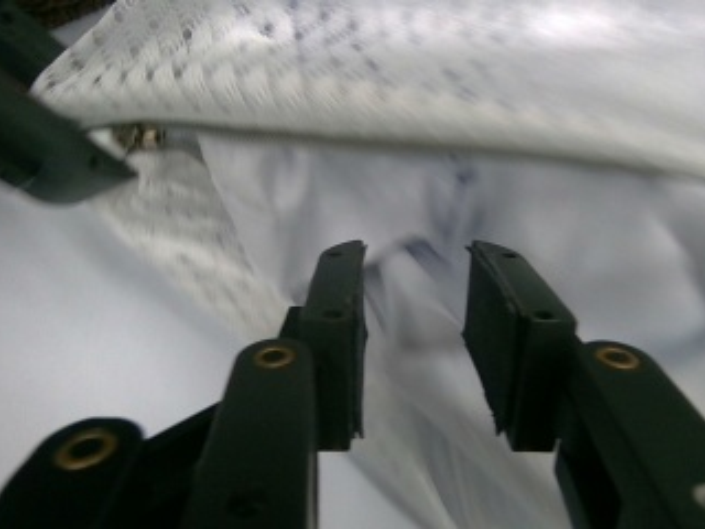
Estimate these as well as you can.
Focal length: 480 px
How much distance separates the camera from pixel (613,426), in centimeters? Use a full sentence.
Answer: The distance between the lens and pixel (613,426) is 5.5 centimeters.
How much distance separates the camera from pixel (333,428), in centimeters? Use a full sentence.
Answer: The distance between the lens and pixel (333,428) is 7.3 centimeters.
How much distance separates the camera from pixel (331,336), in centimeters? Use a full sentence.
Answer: The distance between the lens and pixel (331,336) is 7.4 centimeters.
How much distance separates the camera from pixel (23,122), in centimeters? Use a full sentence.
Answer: The distance between the lens and pixel (23,122) is 10.7 centimeters.
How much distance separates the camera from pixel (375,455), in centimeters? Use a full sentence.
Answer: The distance between the lens and pixel (375,455) is 15.5 centimeters.
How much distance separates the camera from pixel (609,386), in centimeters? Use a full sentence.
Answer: The distance between the lens and pixel (609,386) is 6.1 centimeters.
